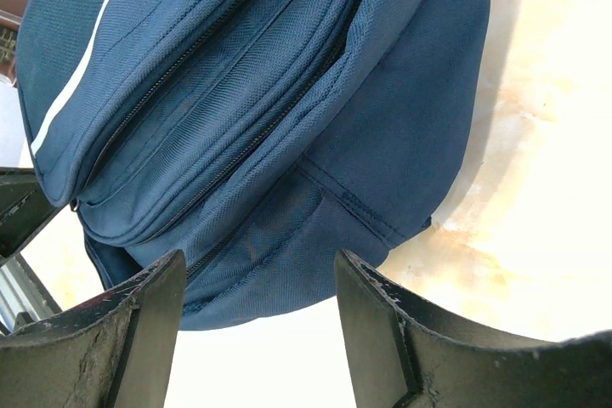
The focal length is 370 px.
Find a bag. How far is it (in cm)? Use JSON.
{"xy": [248, 127], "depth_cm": 14.2}
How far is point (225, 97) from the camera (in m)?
0.146
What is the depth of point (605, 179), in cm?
15.0
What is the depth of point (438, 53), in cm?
15.5
